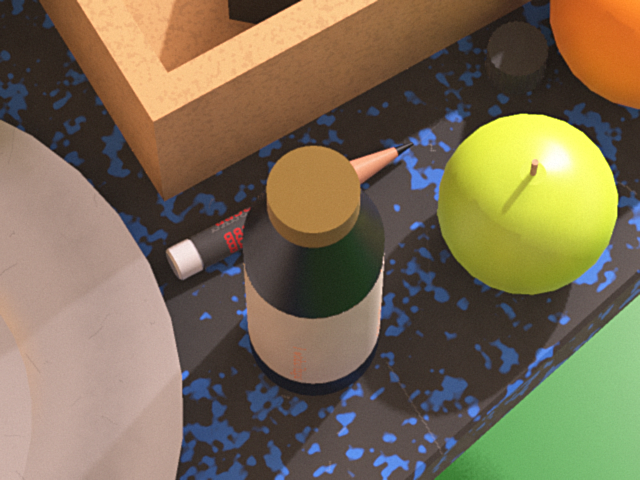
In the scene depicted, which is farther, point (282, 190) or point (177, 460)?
point (177, 460)

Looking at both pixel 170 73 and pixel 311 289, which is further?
pixel 170 73

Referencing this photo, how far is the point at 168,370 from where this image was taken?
1.005 m

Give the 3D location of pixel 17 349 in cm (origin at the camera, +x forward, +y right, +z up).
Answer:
(101.9, -11.0, -4.0)

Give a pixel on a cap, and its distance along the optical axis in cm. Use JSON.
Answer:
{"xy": [516, 57], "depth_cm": 104.6}

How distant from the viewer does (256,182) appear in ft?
3.434

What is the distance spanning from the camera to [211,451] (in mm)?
1009

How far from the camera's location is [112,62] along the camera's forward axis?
989 mm

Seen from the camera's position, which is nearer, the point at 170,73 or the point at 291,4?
the point at 170,73

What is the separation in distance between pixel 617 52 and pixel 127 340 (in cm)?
20.5

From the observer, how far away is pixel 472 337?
1025mm

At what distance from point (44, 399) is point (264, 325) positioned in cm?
9.6

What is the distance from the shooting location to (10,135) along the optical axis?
1038mm

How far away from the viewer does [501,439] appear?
1.791m

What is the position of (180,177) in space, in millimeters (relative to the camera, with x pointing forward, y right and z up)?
(1032, -51, 23)

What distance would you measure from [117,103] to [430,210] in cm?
12.3

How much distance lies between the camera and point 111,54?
98.3 cm

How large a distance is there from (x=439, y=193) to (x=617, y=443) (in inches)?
31.86
